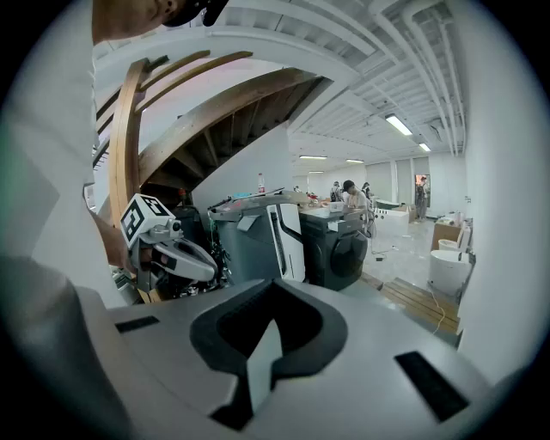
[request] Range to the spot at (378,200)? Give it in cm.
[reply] 476
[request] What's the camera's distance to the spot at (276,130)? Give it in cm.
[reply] 212
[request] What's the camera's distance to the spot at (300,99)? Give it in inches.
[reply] 60
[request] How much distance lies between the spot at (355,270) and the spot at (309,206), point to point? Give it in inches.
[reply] 43
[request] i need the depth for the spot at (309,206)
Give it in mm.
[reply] 1952
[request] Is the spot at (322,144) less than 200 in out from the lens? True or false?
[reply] True.
